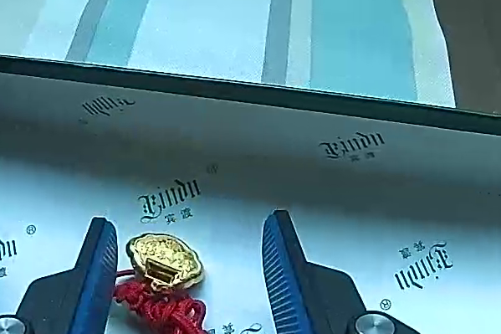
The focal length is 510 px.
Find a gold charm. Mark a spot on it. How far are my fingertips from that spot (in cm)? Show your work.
Where the fingertips would meet: pixel (196, 246), depth ≈ 12.9 cm
Gold charm: pixel (167, 263), depth ≈ 13.3 cm
Forward = object depth − fingertip depth = 13.3 − 12.9 = 0.4 cm
Right of the fingertips ≈ -0.8 cm
Down from the fingertips ≈ 0.6 cm
Total distance = √(forward² + right² + down²) = √(0.4² + (-0.8)² + 0.6²) = 1.1 cm
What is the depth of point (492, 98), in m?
0.177
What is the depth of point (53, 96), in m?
0.152
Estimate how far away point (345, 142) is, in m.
0.138
